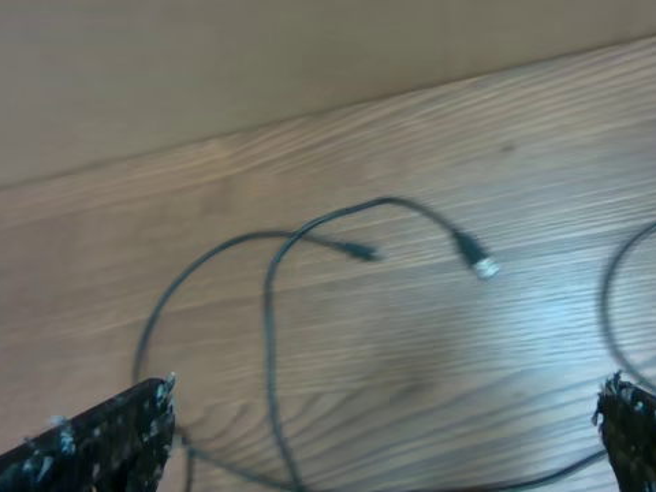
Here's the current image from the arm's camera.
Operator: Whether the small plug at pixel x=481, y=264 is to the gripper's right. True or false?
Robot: True
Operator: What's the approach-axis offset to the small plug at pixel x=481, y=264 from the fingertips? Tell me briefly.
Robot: Approximately 238 millimetres.
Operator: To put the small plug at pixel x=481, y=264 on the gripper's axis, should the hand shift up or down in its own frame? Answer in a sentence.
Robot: Move down.
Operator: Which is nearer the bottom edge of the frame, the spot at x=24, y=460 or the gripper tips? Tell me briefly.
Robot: The spot at x=24, y=460 is nearer the bottom of the frame than the gripper tips.
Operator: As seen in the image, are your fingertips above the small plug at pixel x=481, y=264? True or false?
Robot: False.
